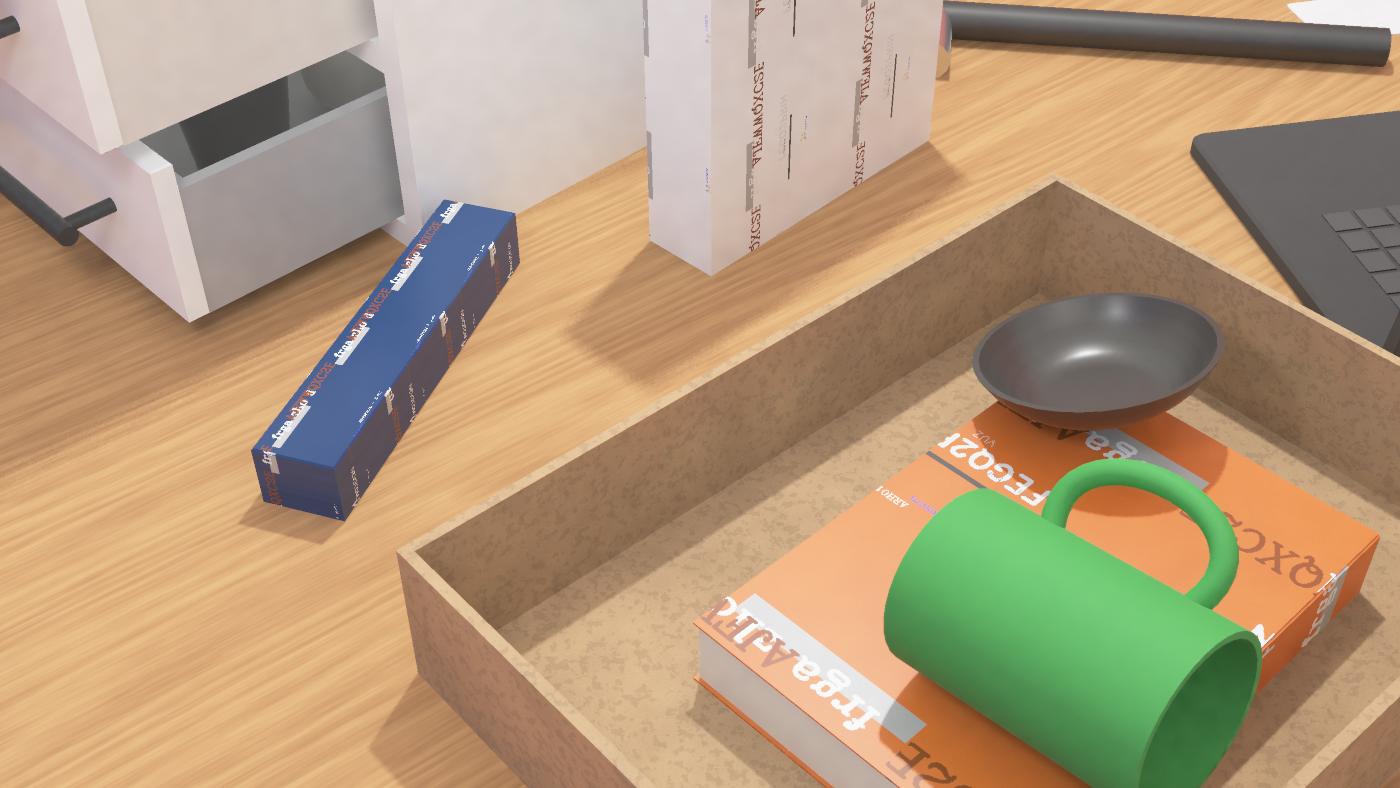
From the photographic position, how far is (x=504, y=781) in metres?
0.669

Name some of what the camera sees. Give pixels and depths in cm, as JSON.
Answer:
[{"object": "bowl", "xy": [1099, 359], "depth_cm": 79.3}, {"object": "hammer", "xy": [1160, 34], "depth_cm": 107.7}]

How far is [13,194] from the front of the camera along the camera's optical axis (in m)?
0.861

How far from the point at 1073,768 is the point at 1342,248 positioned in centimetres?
44.9

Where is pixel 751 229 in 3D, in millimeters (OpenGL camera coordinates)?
(28, 90, -923)

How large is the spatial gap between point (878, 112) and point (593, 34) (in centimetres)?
16.8

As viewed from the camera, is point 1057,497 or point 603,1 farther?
point 603,1

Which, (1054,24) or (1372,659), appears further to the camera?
(1054,24)

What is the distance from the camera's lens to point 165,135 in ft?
3.255

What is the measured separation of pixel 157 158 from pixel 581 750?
38.6cm

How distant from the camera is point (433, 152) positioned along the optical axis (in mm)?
893

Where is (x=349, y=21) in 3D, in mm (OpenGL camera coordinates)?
(-176, 187, -844)

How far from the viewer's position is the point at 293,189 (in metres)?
0.870

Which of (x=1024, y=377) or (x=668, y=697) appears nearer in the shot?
(x=668, y=697)

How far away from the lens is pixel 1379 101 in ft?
3.443

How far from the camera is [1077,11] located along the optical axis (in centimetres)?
108.6

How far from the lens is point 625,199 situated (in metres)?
0.973

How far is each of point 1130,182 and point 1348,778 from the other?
453 mm
